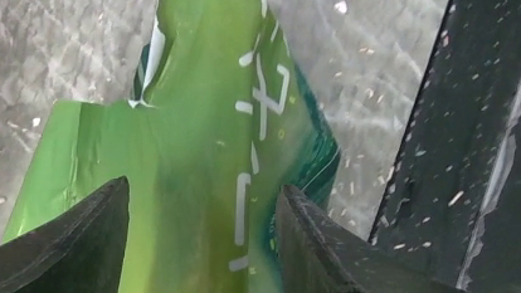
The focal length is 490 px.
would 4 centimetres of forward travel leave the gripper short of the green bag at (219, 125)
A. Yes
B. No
B

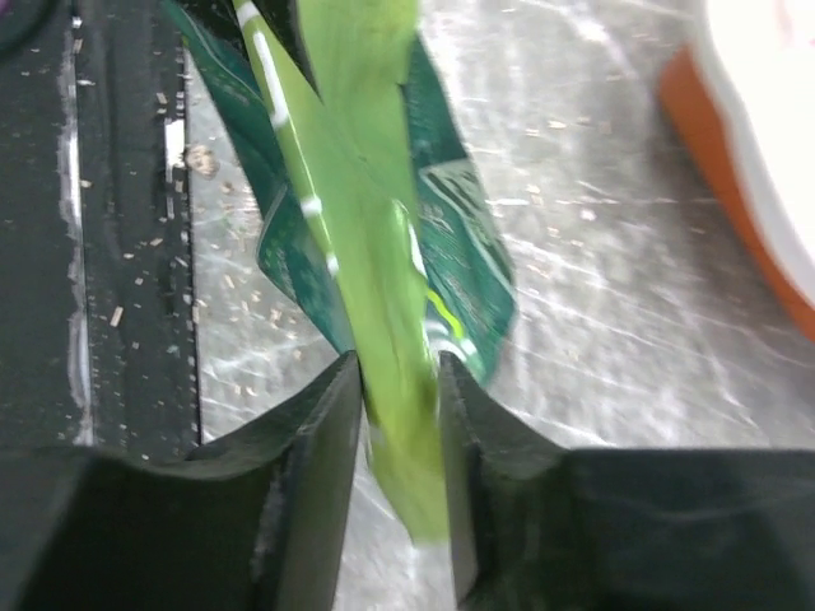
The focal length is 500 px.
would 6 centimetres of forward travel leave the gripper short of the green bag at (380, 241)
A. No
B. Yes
A

